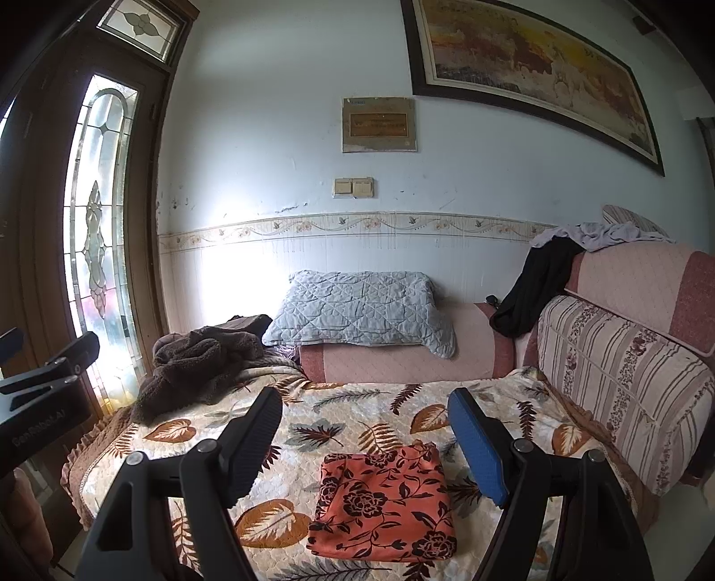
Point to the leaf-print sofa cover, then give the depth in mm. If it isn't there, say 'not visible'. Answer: (348, 415), 755 mm
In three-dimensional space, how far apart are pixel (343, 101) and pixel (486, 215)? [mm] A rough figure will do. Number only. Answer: 855
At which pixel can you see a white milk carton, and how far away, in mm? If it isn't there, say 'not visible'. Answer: not visible
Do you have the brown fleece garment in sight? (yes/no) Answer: yes
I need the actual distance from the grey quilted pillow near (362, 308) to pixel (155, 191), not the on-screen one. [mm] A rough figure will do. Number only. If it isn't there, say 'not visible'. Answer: 1275
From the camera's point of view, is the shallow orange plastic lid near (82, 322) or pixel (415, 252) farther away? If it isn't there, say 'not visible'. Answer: not visible
